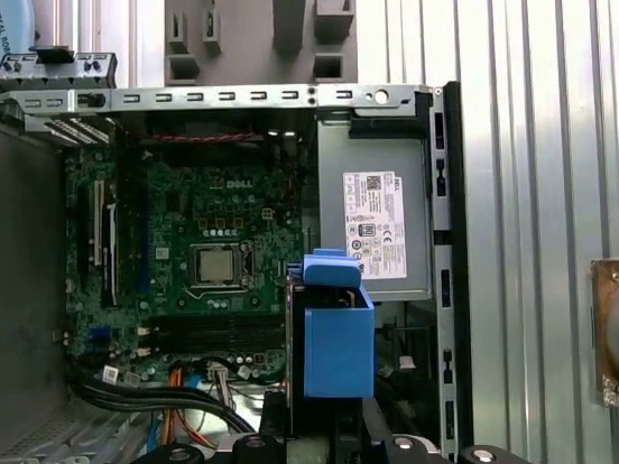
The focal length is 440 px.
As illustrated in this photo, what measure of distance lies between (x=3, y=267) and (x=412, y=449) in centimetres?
36.4

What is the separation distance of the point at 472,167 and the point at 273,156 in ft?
0.74

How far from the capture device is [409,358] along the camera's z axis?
32.4 cm

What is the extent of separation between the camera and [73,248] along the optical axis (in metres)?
0.45

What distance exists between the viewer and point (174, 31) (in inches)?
17.79

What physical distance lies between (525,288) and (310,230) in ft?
0.80

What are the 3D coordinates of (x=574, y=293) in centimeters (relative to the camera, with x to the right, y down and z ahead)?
(29.0, 6.7, 49.1)

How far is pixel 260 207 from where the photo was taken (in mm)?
457

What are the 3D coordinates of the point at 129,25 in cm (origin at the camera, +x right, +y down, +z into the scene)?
(-19.6, -22.6, 47.6)

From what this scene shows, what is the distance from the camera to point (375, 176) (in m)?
0.32

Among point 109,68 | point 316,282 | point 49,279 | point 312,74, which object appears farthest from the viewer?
point 312,74

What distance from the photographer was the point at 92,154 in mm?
450

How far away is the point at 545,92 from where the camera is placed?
50.1 cm

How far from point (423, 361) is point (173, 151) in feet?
0.81

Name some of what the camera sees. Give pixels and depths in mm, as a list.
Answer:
- blue plastic bracket (339, 343): 123 mm
- grey power-supply box (373, 224): 322 mm

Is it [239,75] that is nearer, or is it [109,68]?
[109,68]

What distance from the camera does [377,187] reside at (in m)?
0.32

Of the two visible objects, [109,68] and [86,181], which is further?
[86,181]
